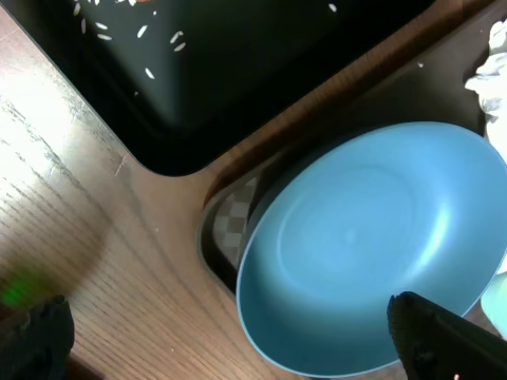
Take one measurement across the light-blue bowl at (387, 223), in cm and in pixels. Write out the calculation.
Actual size ≈ 19.7 cm
Edges: (246, 334), (502, 161)
Apparent size = √((502 - 246)² + (334 - 161)²) = 309 px
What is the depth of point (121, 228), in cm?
23.2
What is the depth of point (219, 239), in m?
0.25
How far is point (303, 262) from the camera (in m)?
0.27
